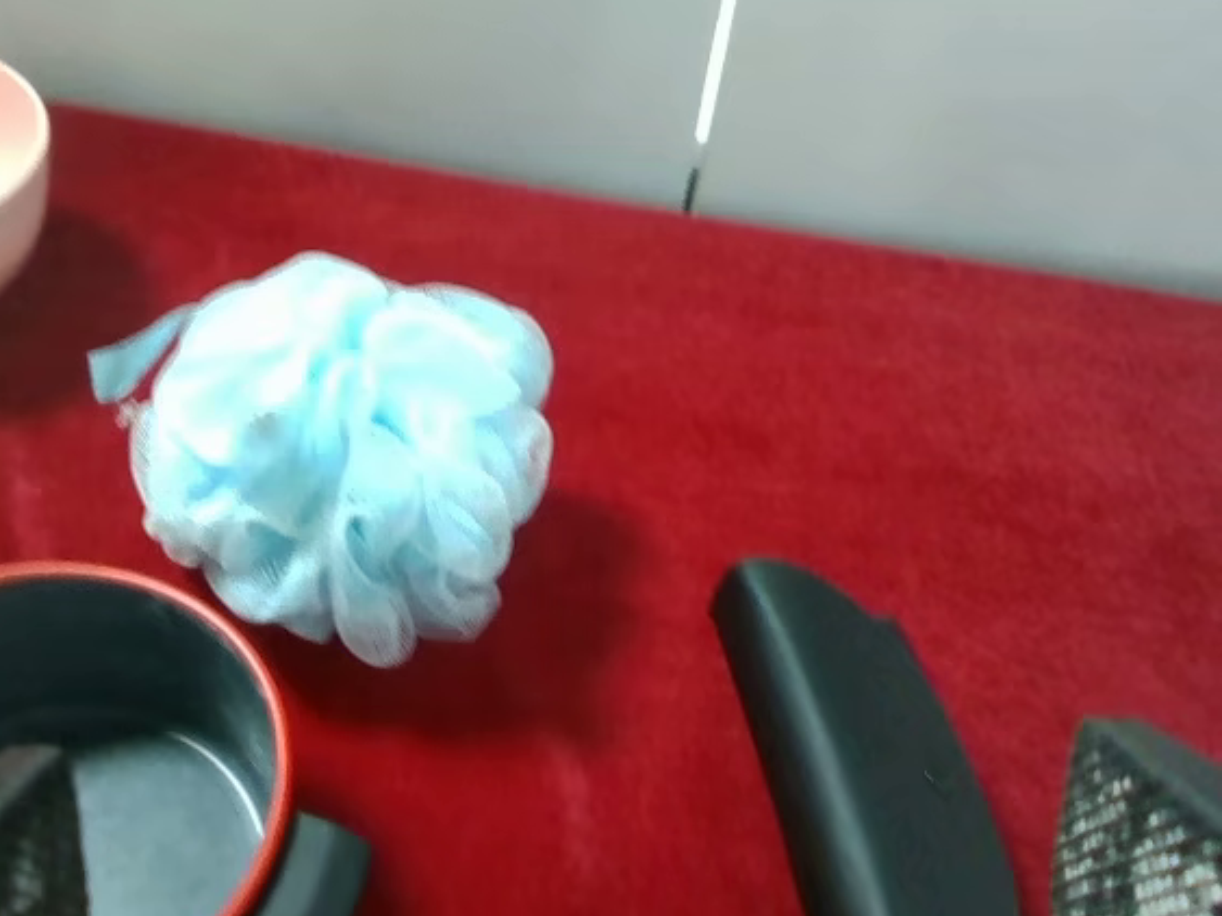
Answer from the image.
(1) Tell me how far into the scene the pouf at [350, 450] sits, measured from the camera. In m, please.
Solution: 0.406
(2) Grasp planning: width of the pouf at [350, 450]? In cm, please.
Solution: 12.6
